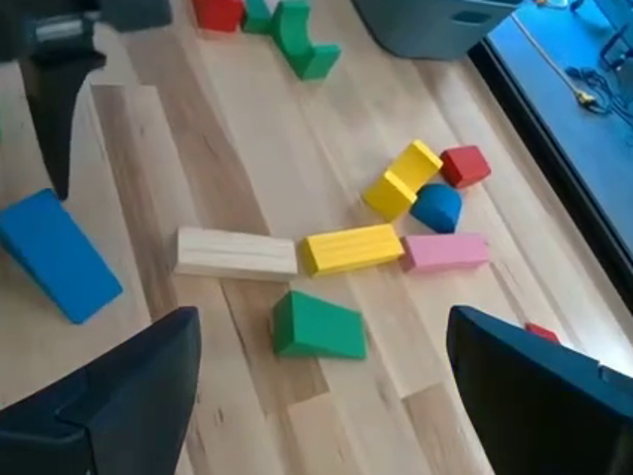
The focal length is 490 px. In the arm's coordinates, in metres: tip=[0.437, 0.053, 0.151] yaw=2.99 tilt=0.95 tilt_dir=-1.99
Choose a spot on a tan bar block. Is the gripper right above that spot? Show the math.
Tan bar block: pixel (235, 253)
Where the gripper would land: (189, 438)
Gap right in the image ≈ 0.013 m
Gap up in the image ≈ 0.099 m
Image right, in the arm's axes = (cos(yaw), sin(yaw)) = (cos(2.99), sin(2.99)) = (-0.989, 0.151)
Image up, in the arm's axes = (-sin(yaw), cos(yaw)) = (-0.151, -0.989)
Move = gap right * image right + gap up * image up = 0.013 * (-0.989, 0.151) + 0.099 * (-0.151, -0.989) = (-0.028, -0.096) m
Target = tip + move = (0.437, 0.053) + (-0.028, -0.096) = (0.409, -0.043) m
Length of the move = sqrt((-0.028)^2 + (-0.096)^2) = 0.100 m
Lined up (within 0.02 m)? 0.100 >= 0.02, so no
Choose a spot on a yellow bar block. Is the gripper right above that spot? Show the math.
Yellow bar block: pixel (353, 248)
Where the gripper would land: (189, 438)
Gap right in the image ≈ 0.092 m
Gap up in the image ≈ 0.120 m
Image right, in the arm's axes = (cos(yaw), sin(yaw)) = (cos(2.99), sin(2.99)) = (-0.989, 0.151)
Image up, in the arm's axes = (-sin(yaw), cos(yaw)) = (-0.151, -0.989)
Move = gap right * image right + gap up * image up = 0.092 * (-0.989, 0.151) + 0.120 * (-0.151, -0.989) = (-0.109, -0.105) m
Target = tip + move = (0.437, 0.053) + (-0.109, -0.105) = (0.328, -0.052) m
Length of the move = sqrt((-0.109)^2 + (-0.105)^2) = 0.151 m
Lined up (within 0.02 m)? 0.151 >= 0.02, so no
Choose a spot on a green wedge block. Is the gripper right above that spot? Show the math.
Green wedge block: pixel (318, 327)
Where the gripper would land: (189, 438)
Gap right in the image ≈ 0.064 m
Gap up in the image ≈ 0.060 m
Image right, in the arm's axes = (cos(yaw), sin(yaw)) = (cos(2.99), sin(2.99)) = (-0.989, 0.151)
Image up, in the arm's axes = (-sin(yaw), cos(yaw)) = (-0.151, -0.989)
Move = gap right * image right + gap up * image up = 0.064 * (-0.989, 0.151) + 0.060 * (-0.151, -0.989) = (-0.072, -0.050) m
Target = tip + move = (0.437, 0.053) + (-0.072, -0.050) = (0.365, 0.003) m
Length of the move = sqrt((-0.072)^2 + (-0.050)^2) = 0.088 m
Lined up (within 0.02 m)? 0.088 >= 0.02, so no
